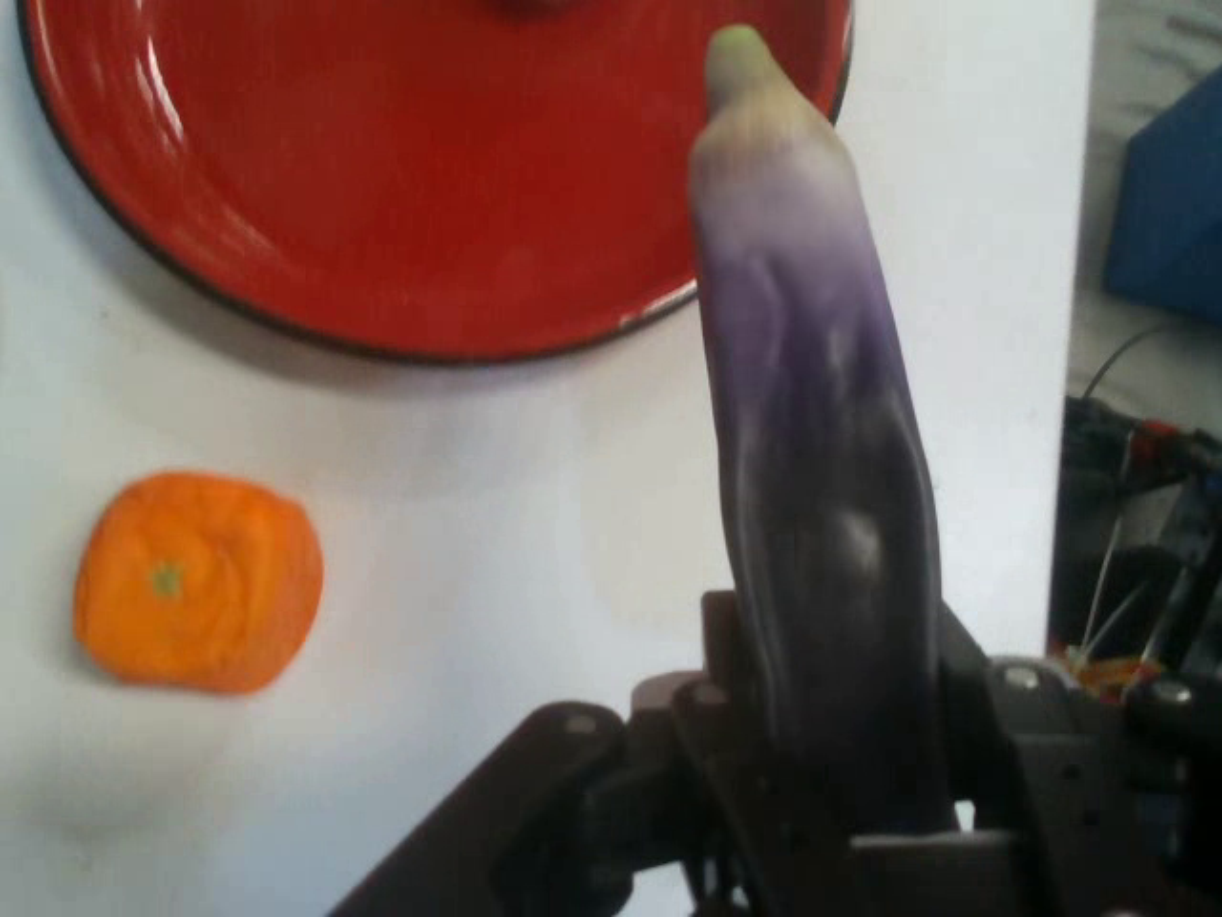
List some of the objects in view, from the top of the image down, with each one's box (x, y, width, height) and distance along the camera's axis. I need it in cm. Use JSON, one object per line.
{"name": "red pot lid", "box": [21, 0, 829, 361], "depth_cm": 36.2}
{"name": "blue box", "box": [1104, 69, 118, 254], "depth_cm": 100.8}

